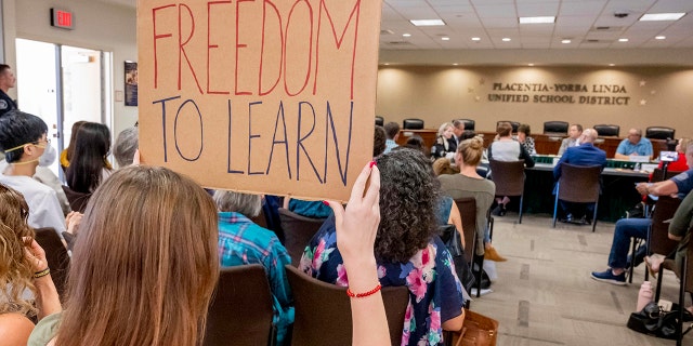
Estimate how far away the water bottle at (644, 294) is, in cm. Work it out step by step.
Edge pixels: (645, 280), (641, 310)
Physical span: about 19.0 cm
Span in the image = sqrt((645 - 641)^2 + (310 - 280)^2) = 30 px
Focal length: about 490 px
Distance from the camera = focal length * physical span / span in the image = 490 * 19.0 / 30 = 310.3 cm
